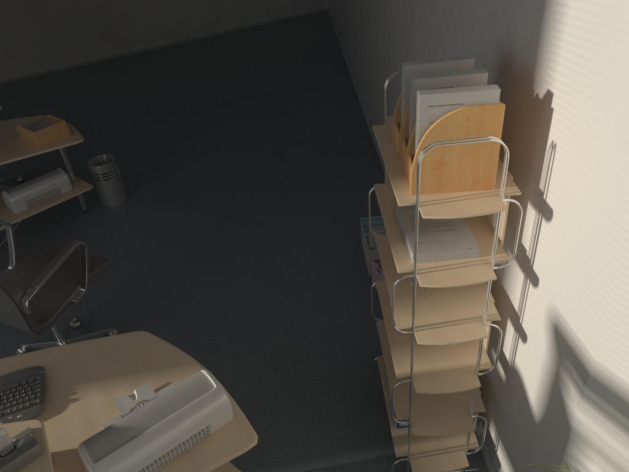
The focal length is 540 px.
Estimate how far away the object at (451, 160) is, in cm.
156.0
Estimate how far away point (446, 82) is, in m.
1.611
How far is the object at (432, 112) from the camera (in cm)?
166.2
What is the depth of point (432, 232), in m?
1.816
